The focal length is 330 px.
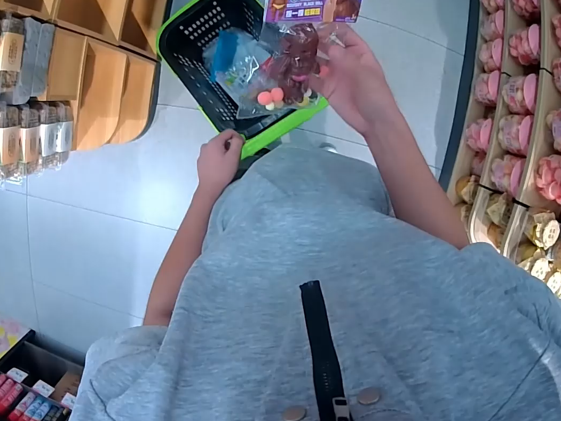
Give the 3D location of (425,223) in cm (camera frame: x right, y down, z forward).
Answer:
(17.4, 1.3, 36.4)

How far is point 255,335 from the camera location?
0.243 m

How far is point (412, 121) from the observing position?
1.426m

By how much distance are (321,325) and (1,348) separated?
2185 mm

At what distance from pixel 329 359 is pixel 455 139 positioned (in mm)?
1493

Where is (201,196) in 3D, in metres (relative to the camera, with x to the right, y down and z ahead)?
(-0.131, -0.025, 0.541)

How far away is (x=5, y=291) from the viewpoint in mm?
1699

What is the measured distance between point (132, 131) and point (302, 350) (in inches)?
53.04

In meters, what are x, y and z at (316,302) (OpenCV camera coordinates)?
(0.030, 0.072, 0.255)

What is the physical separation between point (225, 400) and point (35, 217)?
1888mm

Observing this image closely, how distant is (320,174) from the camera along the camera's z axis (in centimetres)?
48.4

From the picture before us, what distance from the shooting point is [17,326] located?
5.332 feet

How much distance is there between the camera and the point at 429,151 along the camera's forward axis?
1.411 m

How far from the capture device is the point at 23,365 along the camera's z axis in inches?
55.64

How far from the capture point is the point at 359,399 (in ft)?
0.589

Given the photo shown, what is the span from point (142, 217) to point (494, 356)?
1.545 m

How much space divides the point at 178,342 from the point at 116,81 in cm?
107.0

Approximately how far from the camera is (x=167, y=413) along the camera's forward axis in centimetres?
18.2
